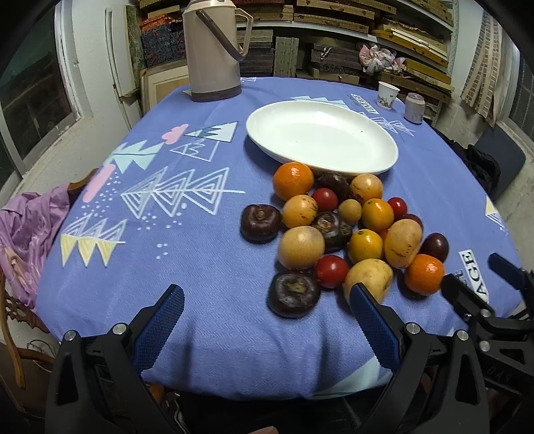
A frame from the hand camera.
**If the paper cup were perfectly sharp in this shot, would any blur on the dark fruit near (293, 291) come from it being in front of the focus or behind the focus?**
in front of the focus

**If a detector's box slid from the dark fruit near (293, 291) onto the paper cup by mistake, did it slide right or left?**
right

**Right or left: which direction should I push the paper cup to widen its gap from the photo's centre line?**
right

